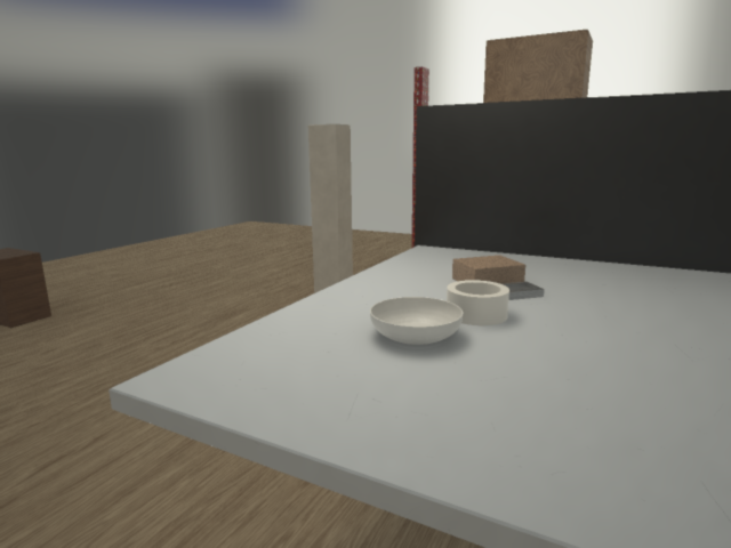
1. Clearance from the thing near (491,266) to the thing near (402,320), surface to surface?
About 20.4 cm
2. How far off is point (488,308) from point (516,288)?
About 21.3 cm
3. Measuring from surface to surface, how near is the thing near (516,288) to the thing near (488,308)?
About 5.5 cm
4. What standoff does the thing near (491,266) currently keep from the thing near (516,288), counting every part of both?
About 2.0 cm
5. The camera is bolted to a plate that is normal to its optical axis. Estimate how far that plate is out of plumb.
About 15 degrees
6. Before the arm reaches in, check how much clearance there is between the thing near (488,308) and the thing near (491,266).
About 9.8 cm
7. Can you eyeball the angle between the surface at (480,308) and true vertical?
About 0 degrees
